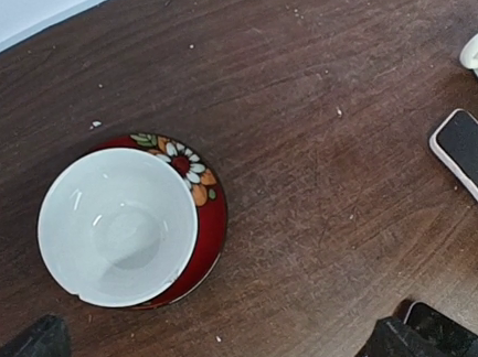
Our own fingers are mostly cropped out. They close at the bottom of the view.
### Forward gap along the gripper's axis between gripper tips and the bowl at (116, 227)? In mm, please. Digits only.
178

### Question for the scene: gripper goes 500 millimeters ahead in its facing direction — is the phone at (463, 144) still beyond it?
No.

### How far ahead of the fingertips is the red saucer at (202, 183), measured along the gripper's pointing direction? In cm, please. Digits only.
22.1

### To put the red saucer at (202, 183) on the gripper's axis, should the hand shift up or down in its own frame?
down

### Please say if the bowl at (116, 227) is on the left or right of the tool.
left

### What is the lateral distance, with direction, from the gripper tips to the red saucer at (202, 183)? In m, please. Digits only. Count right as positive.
-0.016

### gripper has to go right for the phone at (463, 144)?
Yes.

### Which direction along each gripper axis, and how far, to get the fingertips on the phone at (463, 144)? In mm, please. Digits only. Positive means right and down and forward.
(265, 49, 256)

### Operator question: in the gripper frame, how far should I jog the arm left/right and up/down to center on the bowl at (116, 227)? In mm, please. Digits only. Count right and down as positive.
(-85, 92)

